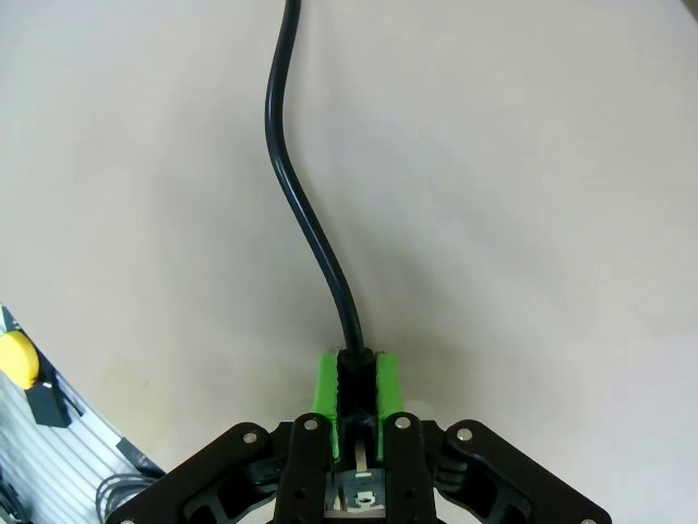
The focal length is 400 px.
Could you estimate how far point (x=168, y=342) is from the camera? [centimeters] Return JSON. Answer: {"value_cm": 17.2}
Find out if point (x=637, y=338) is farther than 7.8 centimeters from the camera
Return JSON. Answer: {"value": true}
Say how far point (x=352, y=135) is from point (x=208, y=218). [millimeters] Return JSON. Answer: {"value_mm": 70}
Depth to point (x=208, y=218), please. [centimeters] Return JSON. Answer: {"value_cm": 16.2}
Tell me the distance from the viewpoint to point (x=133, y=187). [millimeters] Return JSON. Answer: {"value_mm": 161}
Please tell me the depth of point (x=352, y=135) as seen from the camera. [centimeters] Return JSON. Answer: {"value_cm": 15.3}
